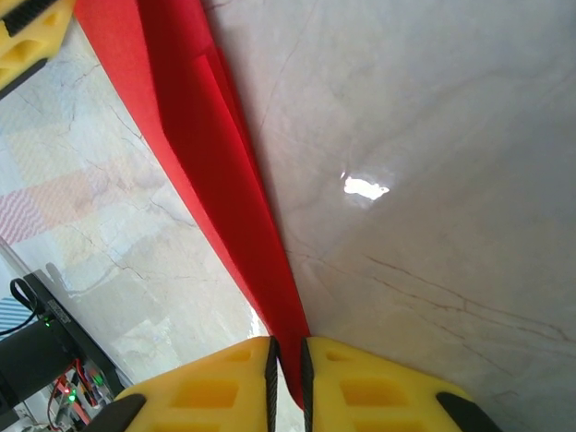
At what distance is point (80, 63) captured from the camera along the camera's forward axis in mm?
111

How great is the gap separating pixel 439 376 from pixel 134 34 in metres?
0.090

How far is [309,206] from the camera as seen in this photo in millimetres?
72

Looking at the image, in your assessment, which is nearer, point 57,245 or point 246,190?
point 246,190

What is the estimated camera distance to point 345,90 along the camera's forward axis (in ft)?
0.185

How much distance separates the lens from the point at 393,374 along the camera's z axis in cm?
6.9

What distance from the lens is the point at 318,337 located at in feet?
0.284

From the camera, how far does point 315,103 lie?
0.061 meters

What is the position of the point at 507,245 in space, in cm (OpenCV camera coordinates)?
(3.0, 0.4, 5.0)

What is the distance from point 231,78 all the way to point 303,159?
2.2 cm

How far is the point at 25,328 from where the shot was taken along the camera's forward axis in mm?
359

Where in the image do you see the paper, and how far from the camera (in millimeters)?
[224,180], 76 millimeters

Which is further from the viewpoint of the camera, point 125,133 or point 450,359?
point 125,133

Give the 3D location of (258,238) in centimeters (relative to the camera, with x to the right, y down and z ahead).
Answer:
(-0.6, 0.5, 7.9)

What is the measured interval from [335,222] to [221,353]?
0.125 ft

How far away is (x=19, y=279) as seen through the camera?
403 mm

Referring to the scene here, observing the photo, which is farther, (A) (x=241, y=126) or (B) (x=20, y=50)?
(B) (x=20, y=50)

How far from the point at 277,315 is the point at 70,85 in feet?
0.352
